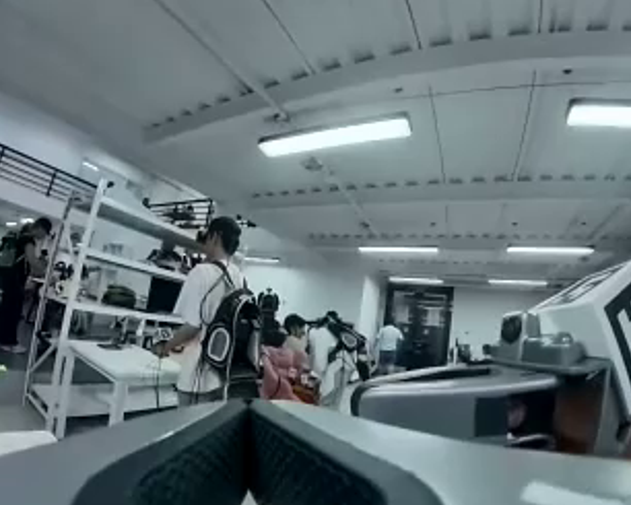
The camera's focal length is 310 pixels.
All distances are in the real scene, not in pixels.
Prompt: Measure pixel (401,390) to pixel (283,149), straight line. Reply in plain English.
Response: The distance is about 2.5 metres.

Prompt: checking depth order, pixel (149,310) or pixel (341,304) nearer the camera? Reply in plain English.
Response: Pixel (149,310) is the nearer one.

Prompt: What's the distance from my viewpoint to pixel (81,293)? Reply in plain English.
Response: About 2.2 metres from the camera.

Prompt: Tell me how far into the scene pixel (471,184) sits, measured from the camera. Reply in plain English.
Response: Somewhere near 3.4 metres.

